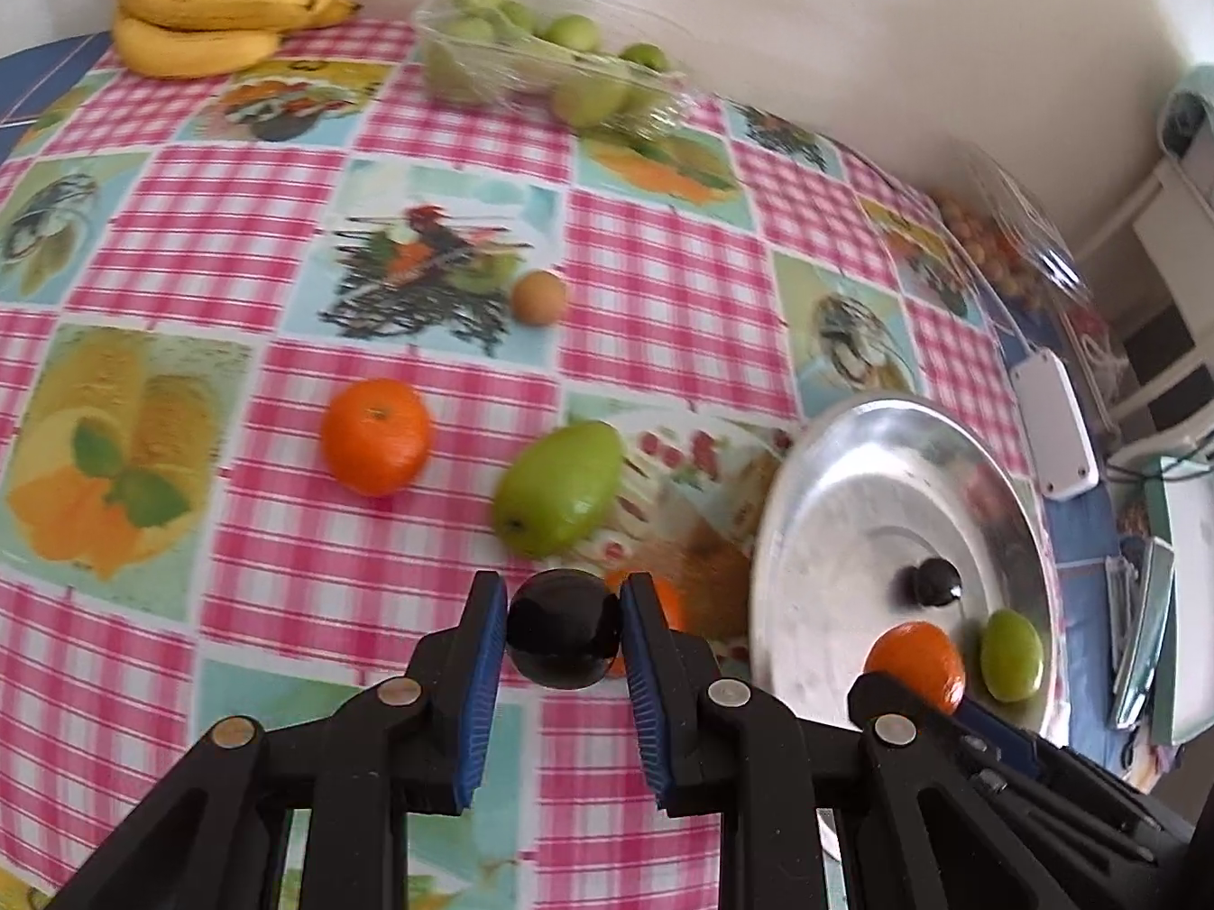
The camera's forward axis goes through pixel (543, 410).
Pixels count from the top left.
### Estimate where the dark cherry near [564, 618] is relative to the camera in 3D, returning x, y, z in cm with axes x right, y down, z forward.
(0.2, 3.7, 11.2)

### Taking the camera as the origin, where is the green mango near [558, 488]? Express it as x, y, z in cm along x right, y down, z forward.
(0.1, 1.5, 17.8)

